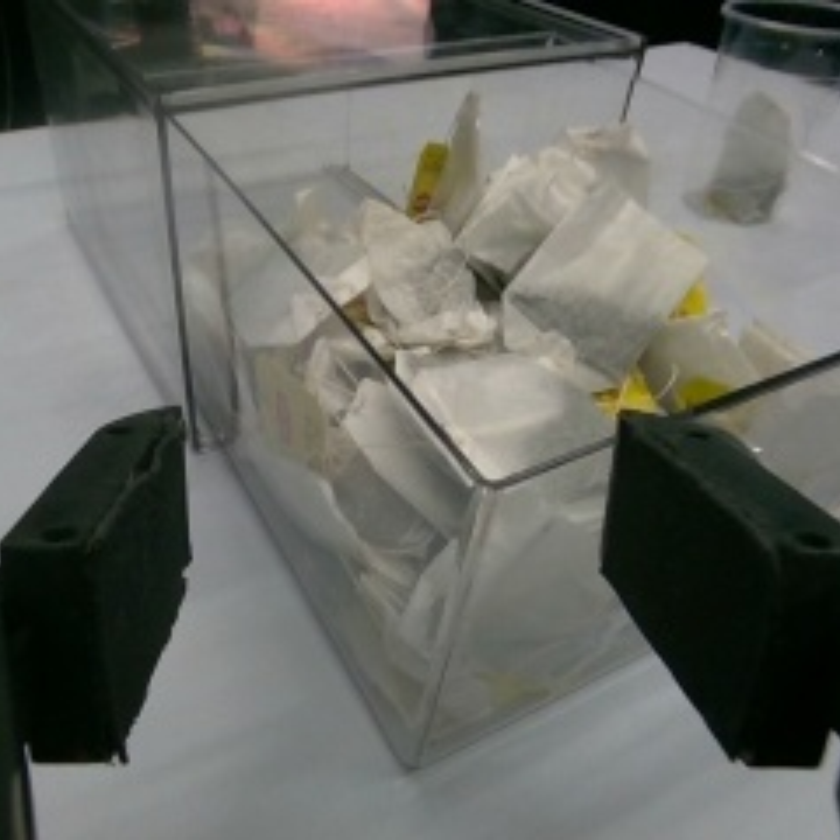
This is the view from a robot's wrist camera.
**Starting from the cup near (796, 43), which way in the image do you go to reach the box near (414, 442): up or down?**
down

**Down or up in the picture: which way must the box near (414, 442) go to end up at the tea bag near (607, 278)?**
up

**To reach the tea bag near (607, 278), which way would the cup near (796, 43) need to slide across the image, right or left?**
left

